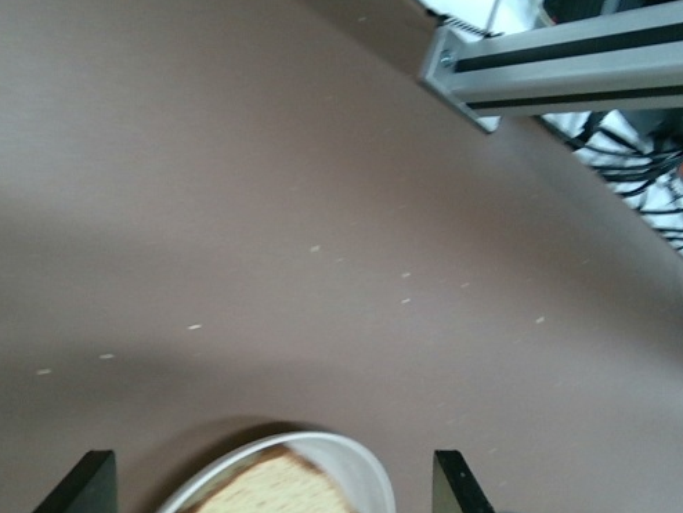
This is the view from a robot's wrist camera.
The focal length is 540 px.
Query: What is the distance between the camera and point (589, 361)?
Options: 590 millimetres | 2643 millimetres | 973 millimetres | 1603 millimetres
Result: 590 millimetres
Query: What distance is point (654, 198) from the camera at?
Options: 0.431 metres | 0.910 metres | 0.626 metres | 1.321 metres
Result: 0.626 metres
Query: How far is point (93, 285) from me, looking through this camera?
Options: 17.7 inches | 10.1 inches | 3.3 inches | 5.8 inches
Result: 10.1 inches
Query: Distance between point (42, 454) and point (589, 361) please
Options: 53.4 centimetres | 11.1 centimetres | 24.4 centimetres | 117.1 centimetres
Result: 53.4 centimetres
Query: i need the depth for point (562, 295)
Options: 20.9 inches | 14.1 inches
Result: 20.9 inches
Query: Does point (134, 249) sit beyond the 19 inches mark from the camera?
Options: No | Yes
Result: No
